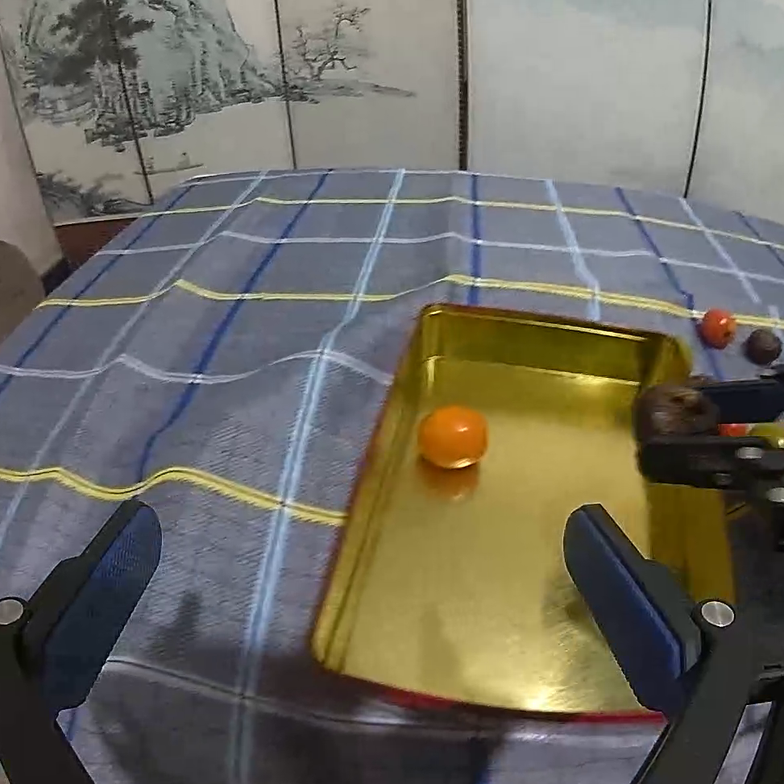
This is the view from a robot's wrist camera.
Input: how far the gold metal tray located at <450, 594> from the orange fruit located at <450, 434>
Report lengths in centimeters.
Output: It's about 8.4cm.
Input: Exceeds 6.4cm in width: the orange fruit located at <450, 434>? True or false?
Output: false
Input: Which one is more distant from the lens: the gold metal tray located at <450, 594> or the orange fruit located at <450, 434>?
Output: That would be the orange fruit.
